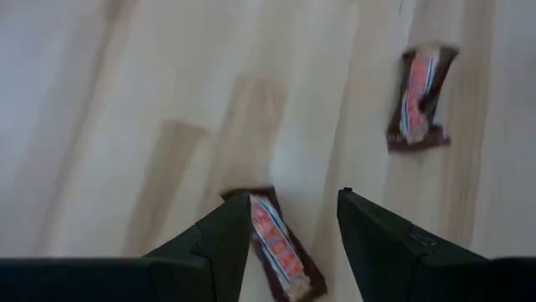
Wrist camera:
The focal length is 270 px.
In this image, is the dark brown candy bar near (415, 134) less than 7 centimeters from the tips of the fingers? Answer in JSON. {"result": false}
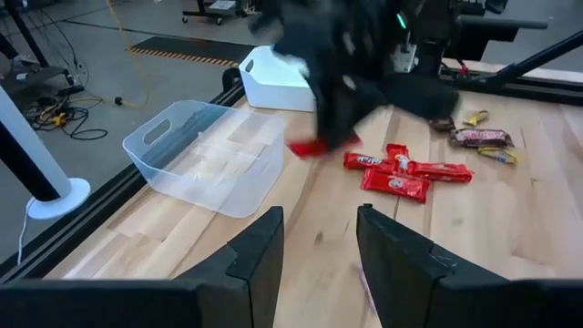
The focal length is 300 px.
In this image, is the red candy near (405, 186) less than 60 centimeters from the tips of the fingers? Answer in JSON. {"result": true}
